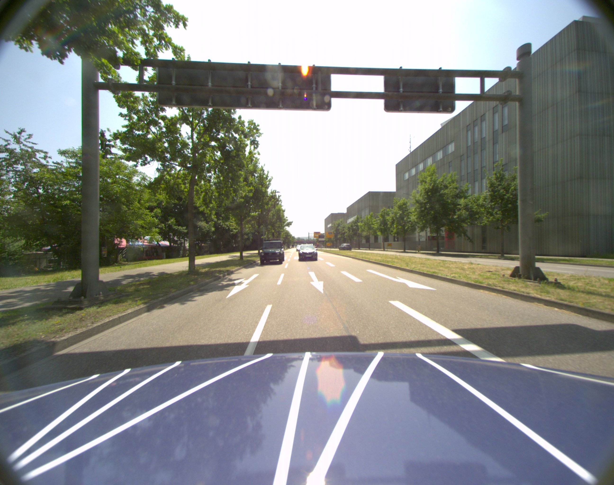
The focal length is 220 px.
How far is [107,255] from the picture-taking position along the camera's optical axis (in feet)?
63.7

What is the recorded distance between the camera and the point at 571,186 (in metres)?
21.7

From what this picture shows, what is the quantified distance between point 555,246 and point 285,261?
94.3 feet

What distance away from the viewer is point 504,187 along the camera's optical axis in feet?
73.6

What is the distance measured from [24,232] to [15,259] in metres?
4.02

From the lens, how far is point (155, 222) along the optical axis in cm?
2051

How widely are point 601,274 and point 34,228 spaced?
32.6 m

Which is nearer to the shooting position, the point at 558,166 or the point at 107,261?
the point at 107,261

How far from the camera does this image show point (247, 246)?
72081 millimetres

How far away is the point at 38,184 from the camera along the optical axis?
16.5m

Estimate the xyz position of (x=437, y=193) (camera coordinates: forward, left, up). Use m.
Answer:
(29.27, -17.57, 6.99)

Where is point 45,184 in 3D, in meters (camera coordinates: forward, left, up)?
(17.29, 21.04, 4.81)

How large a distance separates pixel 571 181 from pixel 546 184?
2229 millimetres

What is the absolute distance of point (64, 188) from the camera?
17.3 meters

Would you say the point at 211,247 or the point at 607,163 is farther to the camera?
the point at 211,247

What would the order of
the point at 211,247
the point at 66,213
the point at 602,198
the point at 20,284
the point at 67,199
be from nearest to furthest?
the point at 20,284 → the point at 66,213 → the point at 67,199 → the point at 602,198 → the point at 211,247

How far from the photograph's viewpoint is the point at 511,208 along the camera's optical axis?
782 inches

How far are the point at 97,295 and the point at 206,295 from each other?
2767 millimetres

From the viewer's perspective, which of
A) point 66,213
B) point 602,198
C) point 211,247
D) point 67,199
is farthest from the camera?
point 211,247

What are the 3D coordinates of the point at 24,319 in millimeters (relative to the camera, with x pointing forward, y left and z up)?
(4927, 6488, -1695)

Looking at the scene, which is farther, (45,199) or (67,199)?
(67,199)

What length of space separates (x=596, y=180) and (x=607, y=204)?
2.66m

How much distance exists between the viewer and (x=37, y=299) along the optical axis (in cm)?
656
